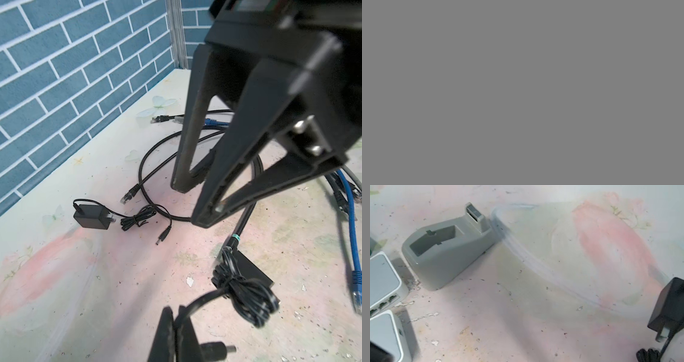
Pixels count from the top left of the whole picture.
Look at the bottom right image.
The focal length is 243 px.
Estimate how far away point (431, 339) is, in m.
0.306
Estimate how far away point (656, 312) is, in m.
0.269
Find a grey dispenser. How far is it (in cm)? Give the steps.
Pixel: (448, 247)
Opposite edges: (412, 273), (481, 214)
Size in the image = sqrt((481 - 412)^2 + (273 - 214)^2) = 91 px
True size ≈ 11.5 cm
Distance from the camera = focal length * true size / size in the image = 243 * 11.5 / 91 = 30.7 cm
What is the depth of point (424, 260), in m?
0.294
